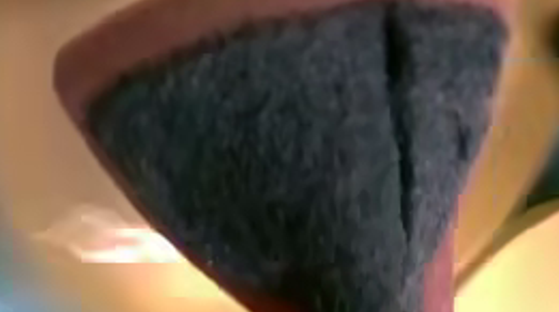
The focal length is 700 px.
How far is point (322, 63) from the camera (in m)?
0.084
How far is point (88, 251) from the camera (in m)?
0.180
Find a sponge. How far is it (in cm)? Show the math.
Location: (277, 92)
Edges: (142, 1), (459, 194)
Size in pixels = √((459 − 142)² + (194 − 1)²) = 371 px
True size ≈ 4.9 cm
Distance from the camera = focal length × true size / size in pixels = 700 × 4.9 / 371 = 9.2 cm
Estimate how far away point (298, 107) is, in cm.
8.4
